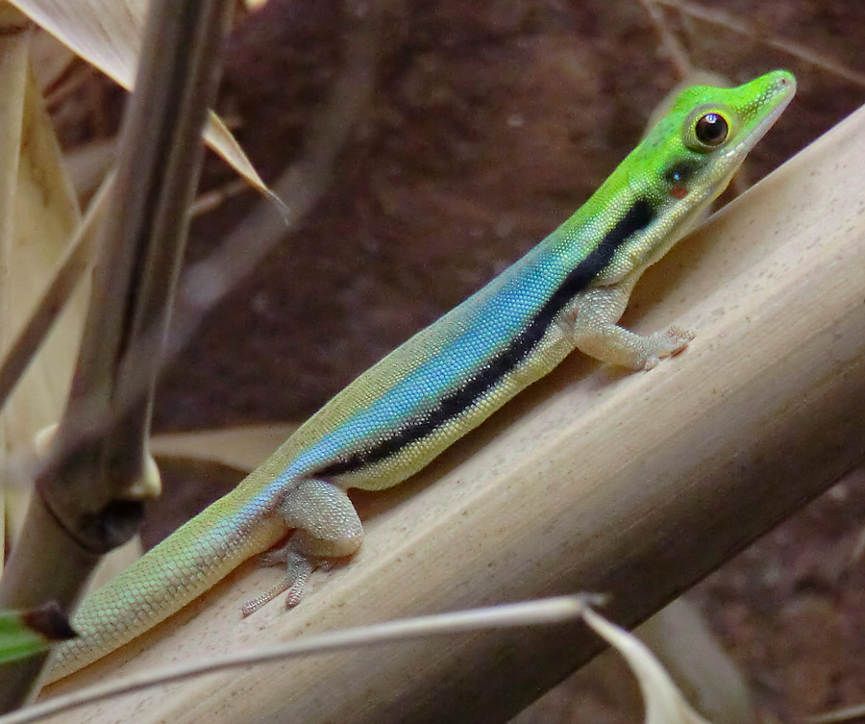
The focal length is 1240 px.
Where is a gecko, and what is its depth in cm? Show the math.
Location: (452, 370)
Opposite edges: (54, 676), (792, 93)
Size in pixels = sqrt((792 - 54)^2 + (676 - 93)^2) = 940 px
Real size ≈ 6.0 cm
Depth = focal length * real size / size in pixels = 1240 * 6.0 / 940 = 7.9 cm
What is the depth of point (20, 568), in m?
0.050
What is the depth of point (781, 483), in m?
0.061
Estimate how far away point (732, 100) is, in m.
0.079
